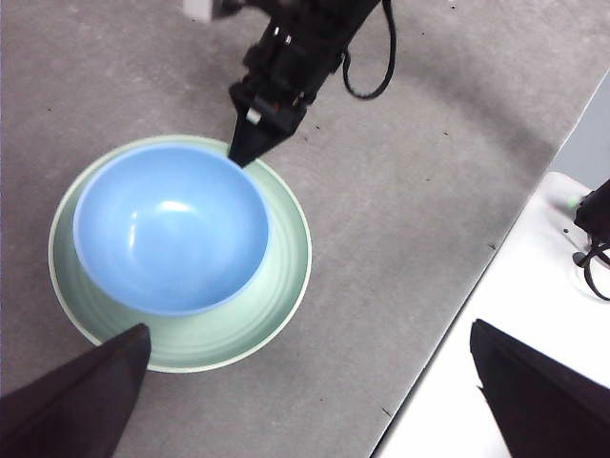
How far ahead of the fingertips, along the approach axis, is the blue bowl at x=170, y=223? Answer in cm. 24.1 centimeters
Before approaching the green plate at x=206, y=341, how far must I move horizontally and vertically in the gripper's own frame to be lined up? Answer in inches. left: 3.7 inches, down: 6.0 inches
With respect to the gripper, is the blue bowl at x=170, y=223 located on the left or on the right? left
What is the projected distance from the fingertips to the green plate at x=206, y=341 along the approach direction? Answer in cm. 21.6 centimeters
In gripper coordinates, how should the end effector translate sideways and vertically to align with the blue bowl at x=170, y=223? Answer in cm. left: 12.2 centimeters, down: 5.3 centimeters
